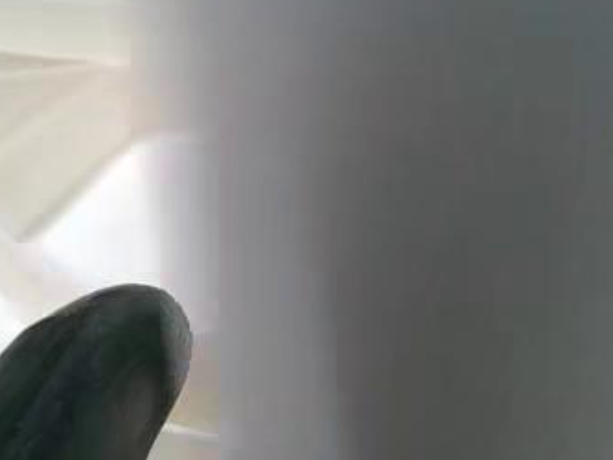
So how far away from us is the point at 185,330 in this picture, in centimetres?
9.8
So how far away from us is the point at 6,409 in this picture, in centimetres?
6.5
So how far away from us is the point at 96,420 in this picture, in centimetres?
7.2
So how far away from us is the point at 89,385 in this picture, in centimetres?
7.1
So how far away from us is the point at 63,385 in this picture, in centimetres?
6.8
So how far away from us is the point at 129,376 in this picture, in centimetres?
8.0
